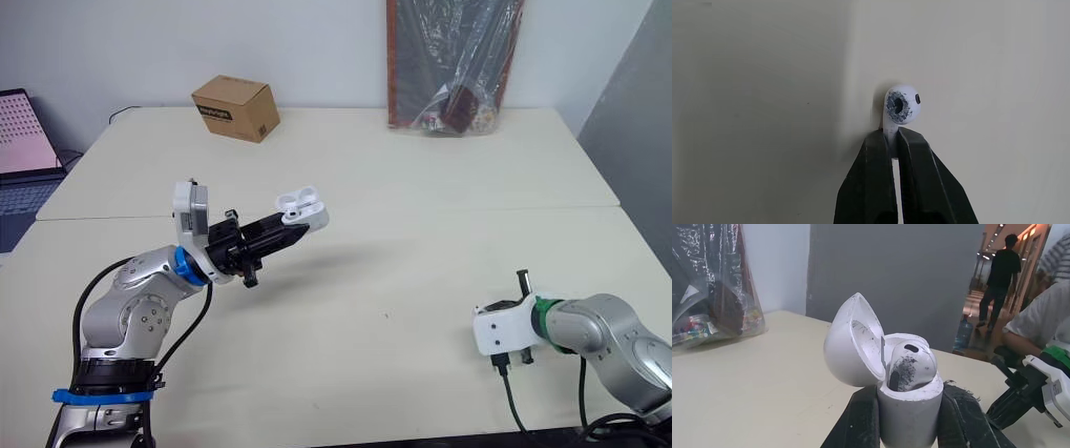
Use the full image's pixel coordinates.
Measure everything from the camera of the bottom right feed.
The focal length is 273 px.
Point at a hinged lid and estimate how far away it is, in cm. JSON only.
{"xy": [851, 343], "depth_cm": 7.8}
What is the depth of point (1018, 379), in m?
0.33
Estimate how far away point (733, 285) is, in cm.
51.0
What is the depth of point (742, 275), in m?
0.53
